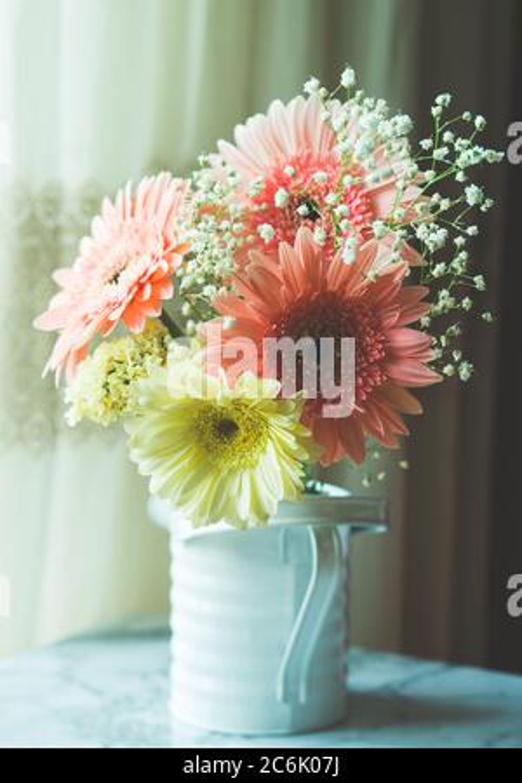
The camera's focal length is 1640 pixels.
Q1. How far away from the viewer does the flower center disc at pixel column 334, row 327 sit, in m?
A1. About 0.829 m.

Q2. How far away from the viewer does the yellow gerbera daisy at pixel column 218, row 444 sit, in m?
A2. About 0.832 m.

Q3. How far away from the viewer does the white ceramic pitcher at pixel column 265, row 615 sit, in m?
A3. About 0.939 m.

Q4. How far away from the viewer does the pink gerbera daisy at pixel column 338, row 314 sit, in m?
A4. About 0.830 m.

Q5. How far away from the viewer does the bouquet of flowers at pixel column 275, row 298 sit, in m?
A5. About 0.820 m.

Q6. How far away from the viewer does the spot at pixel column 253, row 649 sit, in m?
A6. About 0.940 m.

